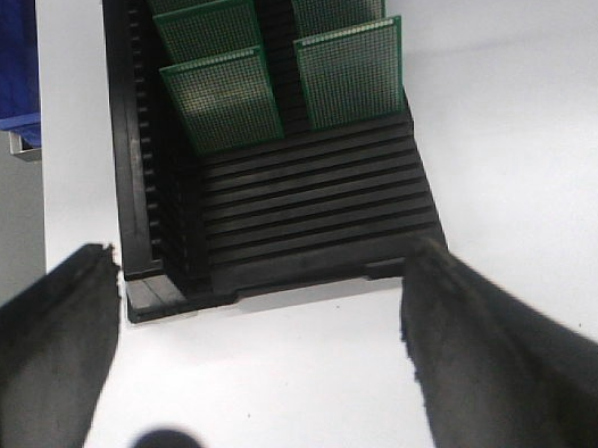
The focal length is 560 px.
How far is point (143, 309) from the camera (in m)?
0.347
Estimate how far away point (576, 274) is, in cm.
34.8
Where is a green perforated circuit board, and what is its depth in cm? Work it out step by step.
Position in the image: (350, 72)
Opposite edges: (303, 84), (401, 63)
Size in pixels = sqrt((401 - 303)**2 + (84 - 63)**2) = 100 px
Actual size ~ 5.8 cm
Distance from the camera = focal length * actual size / size in pixels = 560 * 5.8 / 100 = 32.5 cm
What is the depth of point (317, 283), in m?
0.339
